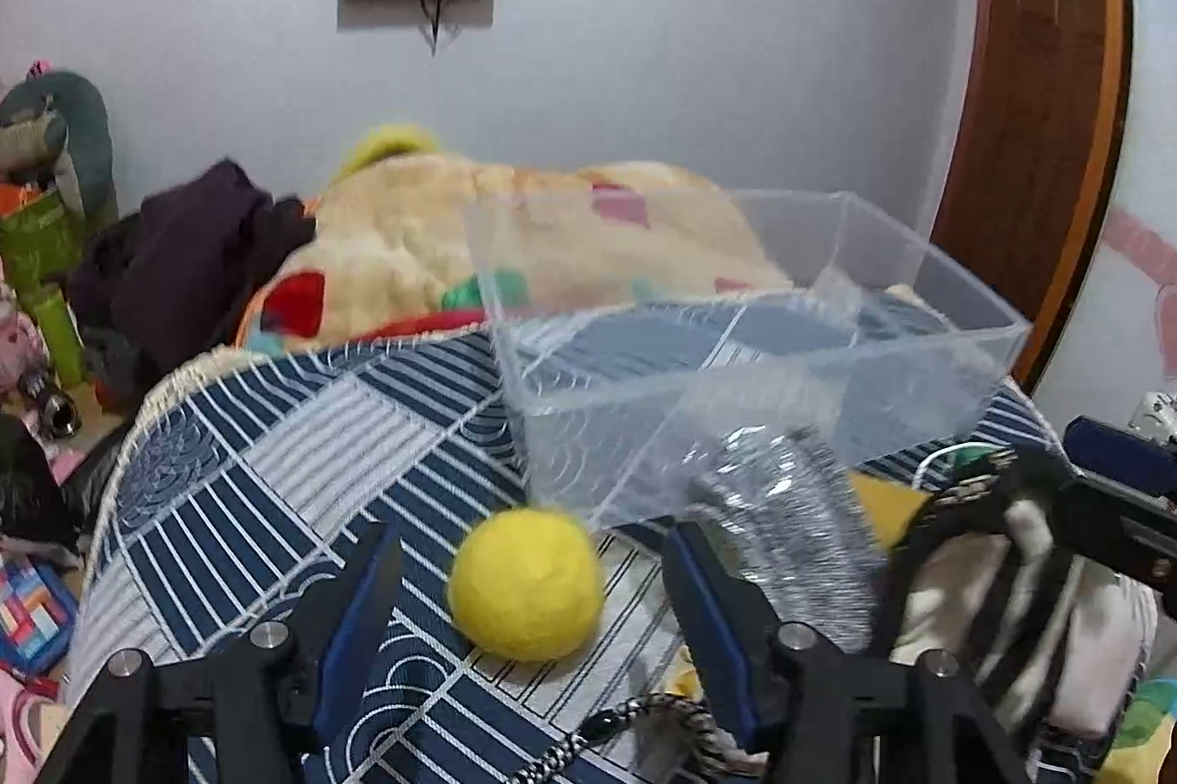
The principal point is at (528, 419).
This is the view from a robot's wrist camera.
Determine the 3D coordinates of the yellow felt ball in the camera frame, defined as x right, y down, z forward, and express them in mm.
=> [-2, 53, 140]
